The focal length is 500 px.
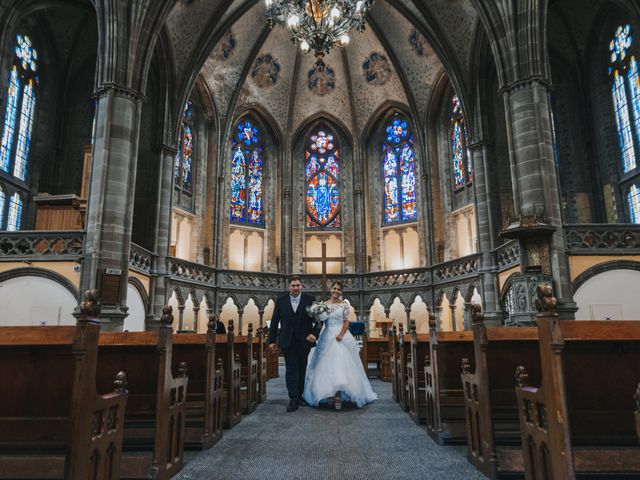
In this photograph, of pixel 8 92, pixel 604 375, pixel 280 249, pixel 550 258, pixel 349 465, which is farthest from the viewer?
pixel 280 249

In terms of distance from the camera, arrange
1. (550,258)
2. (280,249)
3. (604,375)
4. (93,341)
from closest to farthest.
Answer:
1. (93,341)
2. (604,375)
3. (550,258)
4. (280,249)

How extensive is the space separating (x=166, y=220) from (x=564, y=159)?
47.0 feet

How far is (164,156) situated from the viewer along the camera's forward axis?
17906 millimetres

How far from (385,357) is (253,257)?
1104 centimetres

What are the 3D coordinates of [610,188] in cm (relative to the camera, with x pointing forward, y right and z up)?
(1681, 969, 172)

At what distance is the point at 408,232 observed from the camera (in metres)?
22.9

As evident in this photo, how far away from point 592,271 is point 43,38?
19530 mm

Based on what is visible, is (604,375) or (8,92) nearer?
(604,375)

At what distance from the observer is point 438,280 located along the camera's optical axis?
2048 cm

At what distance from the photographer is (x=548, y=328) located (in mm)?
3072

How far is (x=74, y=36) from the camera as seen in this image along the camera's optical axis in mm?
18703

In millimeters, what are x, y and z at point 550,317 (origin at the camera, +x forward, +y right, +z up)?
(3057, 1398, -470)

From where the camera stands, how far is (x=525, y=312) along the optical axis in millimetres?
11898

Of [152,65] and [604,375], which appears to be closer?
[604,375]

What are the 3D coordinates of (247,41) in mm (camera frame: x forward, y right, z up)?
(21719, -3125, 8557)

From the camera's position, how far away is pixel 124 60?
13.5 metres

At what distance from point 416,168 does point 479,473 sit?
771 inches

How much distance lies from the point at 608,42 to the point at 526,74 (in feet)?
22.3

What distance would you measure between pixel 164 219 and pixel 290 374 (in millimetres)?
11472

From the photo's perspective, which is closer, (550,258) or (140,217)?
(550,258)

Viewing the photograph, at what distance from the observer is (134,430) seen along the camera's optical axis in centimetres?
473

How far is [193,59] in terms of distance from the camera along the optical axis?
732 inches
